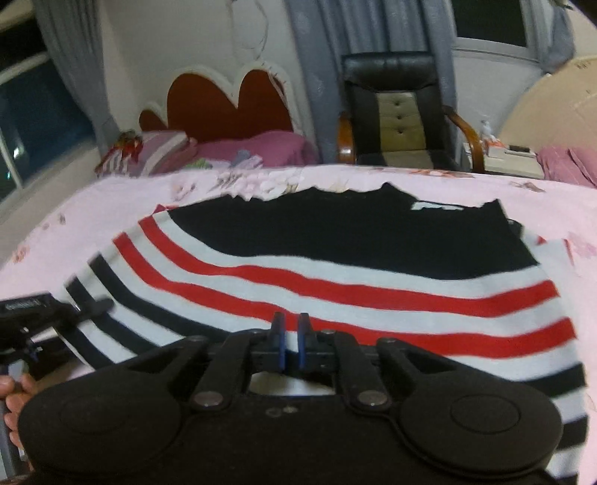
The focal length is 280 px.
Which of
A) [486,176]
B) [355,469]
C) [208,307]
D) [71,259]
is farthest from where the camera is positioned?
[71,259]

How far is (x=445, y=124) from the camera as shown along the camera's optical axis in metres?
1.03

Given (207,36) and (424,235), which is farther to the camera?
(207,36)

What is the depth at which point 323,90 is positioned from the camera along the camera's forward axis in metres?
1.28

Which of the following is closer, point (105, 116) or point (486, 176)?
point (486, 176)

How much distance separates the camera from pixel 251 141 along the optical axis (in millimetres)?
1594

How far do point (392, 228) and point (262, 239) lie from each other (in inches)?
5.27

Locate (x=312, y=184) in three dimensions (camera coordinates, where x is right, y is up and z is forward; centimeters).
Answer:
(2.7, 9.4, 36.2)

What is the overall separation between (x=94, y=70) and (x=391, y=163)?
2.26 m

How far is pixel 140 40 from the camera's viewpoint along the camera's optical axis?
1.43m

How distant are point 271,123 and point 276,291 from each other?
62.42 inches

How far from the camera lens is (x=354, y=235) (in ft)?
0.88

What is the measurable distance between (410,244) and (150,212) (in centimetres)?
41.8

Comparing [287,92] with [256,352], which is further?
[287,92]

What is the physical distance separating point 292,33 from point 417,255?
158.2 cm

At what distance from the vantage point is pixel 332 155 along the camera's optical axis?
149.5cm

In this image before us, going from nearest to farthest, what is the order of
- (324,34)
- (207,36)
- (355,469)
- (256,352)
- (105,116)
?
(355,469) < (256,352) < (324,34) < (207,36) < (105,116)

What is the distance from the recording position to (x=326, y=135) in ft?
4.74

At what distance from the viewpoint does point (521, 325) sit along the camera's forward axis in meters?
0.15

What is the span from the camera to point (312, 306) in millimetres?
207

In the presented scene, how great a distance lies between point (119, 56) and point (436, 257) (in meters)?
2.68

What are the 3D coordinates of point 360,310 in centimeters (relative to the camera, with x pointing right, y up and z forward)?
(5.0, -4.0, 19.5)

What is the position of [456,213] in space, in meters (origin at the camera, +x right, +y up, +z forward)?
(0.169, 0.043, 0.248)
